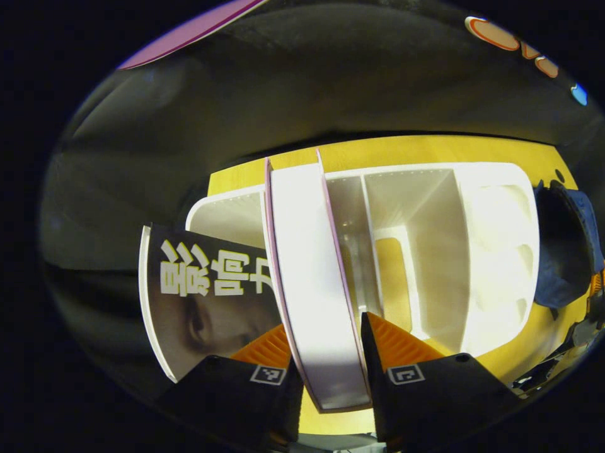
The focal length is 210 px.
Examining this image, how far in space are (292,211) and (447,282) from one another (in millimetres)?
178

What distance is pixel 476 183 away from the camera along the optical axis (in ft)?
0.415

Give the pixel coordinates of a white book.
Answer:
(318, 283)

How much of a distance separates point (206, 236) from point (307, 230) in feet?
0.345

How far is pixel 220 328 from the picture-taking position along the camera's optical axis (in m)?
0.151

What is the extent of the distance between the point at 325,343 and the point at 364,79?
0.966 feet

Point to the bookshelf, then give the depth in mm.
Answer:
(487, 251), 119 mm

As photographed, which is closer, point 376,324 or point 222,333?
point 376,324

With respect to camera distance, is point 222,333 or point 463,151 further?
point 463,151

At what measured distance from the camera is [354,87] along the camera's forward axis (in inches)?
7.56

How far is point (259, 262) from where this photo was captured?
0.225m

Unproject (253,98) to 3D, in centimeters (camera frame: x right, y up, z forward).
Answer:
(-7.0, 17.9, 20.0)

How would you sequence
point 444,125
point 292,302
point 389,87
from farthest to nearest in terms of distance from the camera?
point 444,125 > point 389,87 > point 292,302

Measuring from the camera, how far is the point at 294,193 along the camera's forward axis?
0.123 meters

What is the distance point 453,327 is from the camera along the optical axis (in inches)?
5.56

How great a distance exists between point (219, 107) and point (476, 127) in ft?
1.597

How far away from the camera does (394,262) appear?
0.967ft

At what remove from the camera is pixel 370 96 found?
8.37 inches

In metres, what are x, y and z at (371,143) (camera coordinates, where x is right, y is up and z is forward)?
(0.128, 0.186, 0.347)
